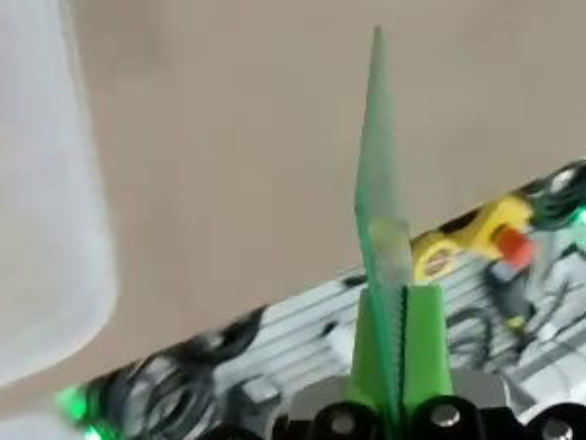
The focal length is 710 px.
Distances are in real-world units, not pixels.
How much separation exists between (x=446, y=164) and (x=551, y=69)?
116 millimetres

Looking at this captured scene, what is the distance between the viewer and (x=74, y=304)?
0.905 feet

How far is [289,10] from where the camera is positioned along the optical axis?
1.199ft

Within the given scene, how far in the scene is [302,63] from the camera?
0.392m

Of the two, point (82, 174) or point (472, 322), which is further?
point (472, 322)

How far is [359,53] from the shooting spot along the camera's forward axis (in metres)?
0.409

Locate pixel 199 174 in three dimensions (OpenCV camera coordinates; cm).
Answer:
(-5.4, -2.6, 40.2)

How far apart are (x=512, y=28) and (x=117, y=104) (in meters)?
0.282

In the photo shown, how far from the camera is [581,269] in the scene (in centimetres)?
99.4

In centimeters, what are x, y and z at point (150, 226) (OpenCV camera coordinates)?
(-8.3, 0.5, 40.7)

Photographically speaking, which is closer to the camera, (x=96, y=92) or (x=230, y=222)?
(x=96, y=92)

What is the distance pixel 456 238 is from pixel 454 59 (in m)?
0.362

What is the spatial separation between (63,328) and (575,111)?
1.544 ft

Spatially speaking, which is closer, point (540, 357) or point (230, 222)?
point (230, 222)

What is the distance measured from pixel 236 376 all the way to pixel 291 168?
0.411 m

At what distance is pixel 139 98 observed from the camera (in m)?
0.351

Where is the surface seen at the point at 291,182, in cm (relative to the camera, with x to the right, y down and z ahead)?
(-0.1, -2.4, 44.4)

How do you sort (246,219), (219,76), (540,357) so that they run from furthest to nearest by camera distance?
(540,357), (246,219), (219,76)

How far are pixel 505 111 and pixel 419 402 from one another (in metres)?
0.444

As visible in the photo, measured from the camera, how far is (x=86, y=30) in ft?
1.028

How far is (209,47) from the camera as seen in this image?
354 millimetres

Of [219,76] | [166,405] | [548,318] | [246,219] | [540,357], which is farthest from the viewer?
[540,357]

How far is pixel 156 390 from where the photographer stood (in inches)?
27.70
